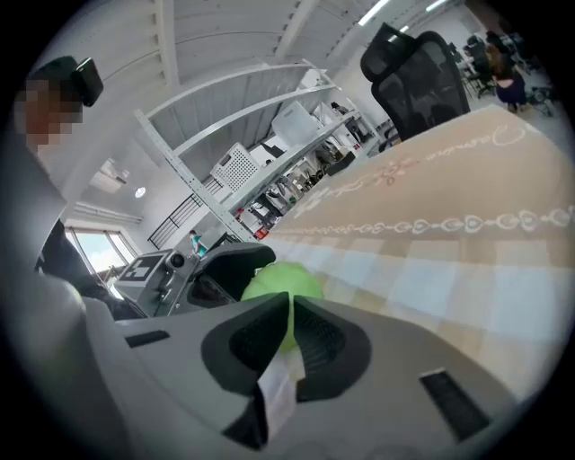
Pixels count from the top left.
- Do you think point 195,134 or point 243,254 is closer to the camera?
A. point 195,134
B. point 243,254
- B
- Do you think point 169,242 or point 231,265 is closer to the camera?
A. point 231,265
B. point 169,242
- A
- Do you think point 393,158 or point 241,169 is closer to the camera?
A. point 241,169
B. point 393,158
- B
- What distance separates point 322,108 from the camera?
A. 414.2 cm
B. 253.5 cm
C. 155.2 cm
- C
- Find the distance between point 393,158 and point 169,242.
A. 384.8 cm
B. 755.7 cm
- B
